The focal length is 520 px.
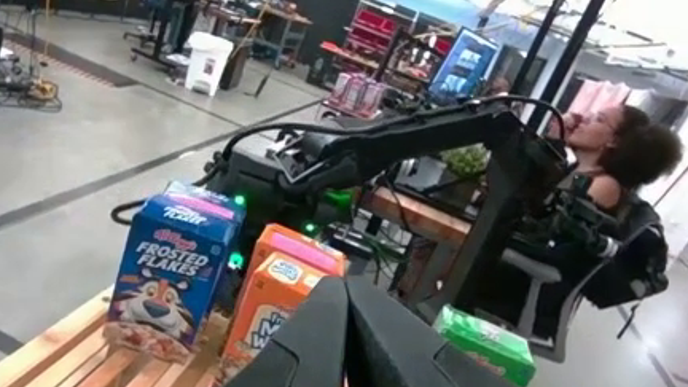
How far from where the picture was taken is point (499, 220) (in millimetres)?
636

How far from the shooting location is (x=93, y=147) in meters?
3.366

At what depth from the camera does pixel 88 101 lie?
4.198 meters

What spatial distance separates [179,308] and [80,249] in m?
2.153

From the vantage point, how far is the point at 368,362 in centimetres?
8.1

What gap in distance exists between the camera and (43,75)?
4.322 m

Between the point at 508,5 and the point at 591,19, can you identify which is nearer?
the point at 591,19

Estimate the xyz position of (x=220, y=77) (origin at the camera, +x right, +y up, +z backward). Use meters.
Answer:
(-1.339, 1.253, -5.519)

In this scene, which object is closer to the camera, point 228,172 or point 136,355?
point 136,355

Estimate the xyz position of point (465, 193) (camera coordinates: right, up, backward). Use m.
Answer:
(0.425, -0.001, -1.862)

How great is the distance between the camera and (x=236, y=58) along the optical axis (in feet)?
19.059

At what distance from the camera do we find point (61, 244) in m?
2.231

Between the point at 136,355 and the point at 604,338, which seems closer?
the point at 136,355

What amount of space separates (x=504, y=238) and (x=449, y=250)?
1.136 m

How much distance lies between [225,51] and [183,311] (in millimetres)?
5363

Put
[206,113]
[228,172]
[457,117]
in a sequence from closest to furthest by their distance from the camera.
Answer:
[228,172] → [457,117] → [206,113]

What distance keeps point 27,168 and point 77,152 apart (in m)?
0.475

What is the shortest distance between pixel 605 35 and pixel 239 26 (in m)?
3.676

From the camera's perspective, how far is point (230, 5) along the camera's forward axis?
18.257 ft

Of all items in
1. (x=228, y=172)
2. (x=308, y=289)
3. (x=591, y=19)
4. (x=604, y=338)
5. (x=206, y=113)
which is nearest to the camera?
(x=308, y=289)

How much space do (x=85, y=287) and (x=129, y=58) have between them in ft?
14.990

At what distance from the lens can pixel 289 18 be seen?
18.231ft

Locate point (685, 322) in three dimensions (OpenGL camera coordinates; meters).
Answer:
(2.859, -1.089, -4.511)
